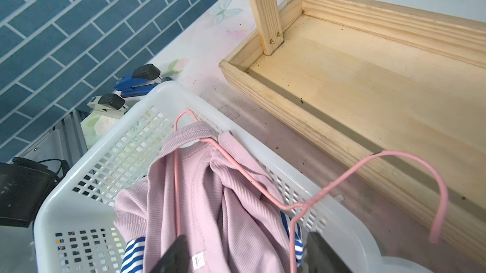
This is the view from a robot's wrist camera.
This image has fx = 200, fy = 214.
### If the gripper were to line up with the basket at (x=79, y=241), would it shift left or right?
left

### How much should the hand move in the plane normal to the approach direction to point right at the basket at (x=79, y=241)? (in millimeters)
left: 224 / down: 159

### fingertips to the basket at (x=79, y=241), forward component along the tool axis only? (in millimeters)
111

